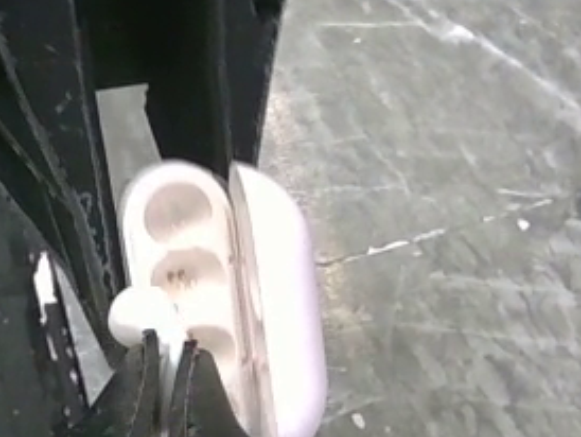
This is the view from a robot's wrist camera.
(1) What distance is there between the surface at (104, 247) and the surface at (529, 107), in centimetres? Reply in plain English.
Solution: Somewhere around 37.2 cm.
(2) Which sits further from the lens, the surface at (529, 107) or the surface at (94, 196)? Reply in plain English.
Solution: My answer is the surface at (529, 107).
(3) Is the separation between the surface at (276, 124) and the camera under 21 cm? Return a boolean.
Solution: False
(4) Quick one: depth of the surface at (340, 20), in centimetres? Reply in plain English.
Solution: The camera is 50.9 cm from the surface at (340, 20).
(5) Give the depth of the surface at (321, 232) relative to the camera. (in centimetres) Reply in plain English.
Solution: Around 46.7 cm.
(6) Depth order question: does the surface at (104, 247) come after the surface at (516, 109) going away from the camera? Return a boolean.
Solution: False
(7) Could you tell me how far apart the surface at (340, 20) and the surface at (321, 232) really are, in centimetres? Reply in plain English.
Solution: Somewhere around 13.3 cm.
